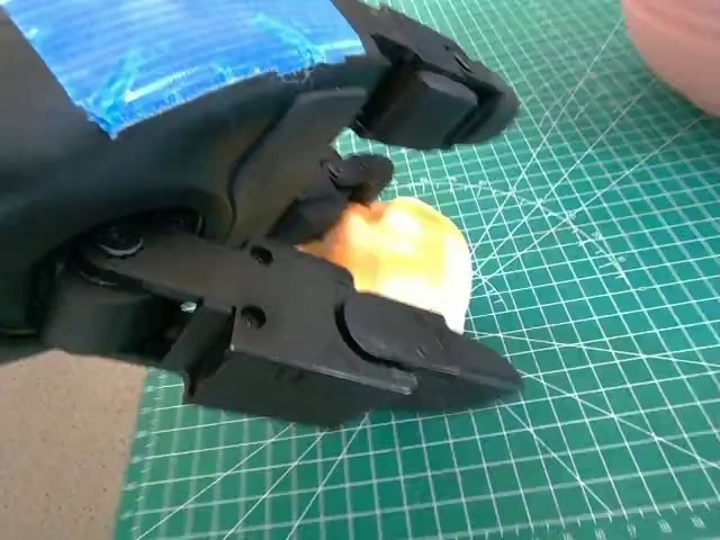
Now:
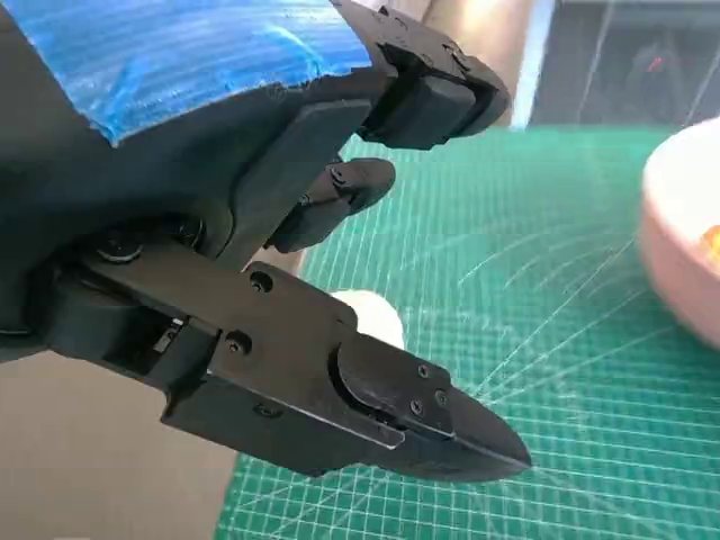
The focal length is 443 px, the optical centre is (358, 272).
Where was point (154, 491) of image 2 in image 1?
out of view
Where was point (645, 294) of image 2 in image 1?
[642, 101]
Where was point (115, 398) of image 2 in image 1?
out of view
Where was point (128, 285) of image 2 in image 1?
on the gripper
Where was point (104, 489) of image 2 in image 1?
out of view
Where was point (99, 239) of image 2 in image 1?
on the gripper
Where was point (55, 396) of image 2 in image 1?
out of view
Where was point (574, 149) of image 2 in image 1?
out of view
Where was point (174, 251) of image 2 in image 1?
on the gripper
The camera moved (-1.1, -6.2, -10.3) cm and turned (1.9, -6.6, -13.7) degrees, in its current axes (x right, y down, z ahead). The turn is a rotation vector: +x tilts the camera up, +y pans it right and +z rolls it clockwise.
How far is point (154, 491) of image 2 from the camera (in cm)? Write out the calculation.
Match in image 1: out of view, so can't triangulate
Estimated depth ≈ 27.4 cm
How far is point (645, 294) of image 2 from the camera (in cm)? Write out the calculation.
Match in image 1: (642, 101)
Lens distortion: small
With the camera's turn undone = (642, 101) rotated by (-1.9, 6.6, 13.7) degrees = (751, 187)
Parallax in y = 187 − 294 = -107 px
Pixels from centre = 187 − 272 = -85 px
Depth = (focal length × move down − pixels from centre × move ahead) ÷ parallax = (443 × (-6.2) − (-85) × (-10.3)) ÷ (-107) = (-2746.6 − 875.5) ÷ (-107) = -3622.1 ÷ (-107) = 33.9 cm
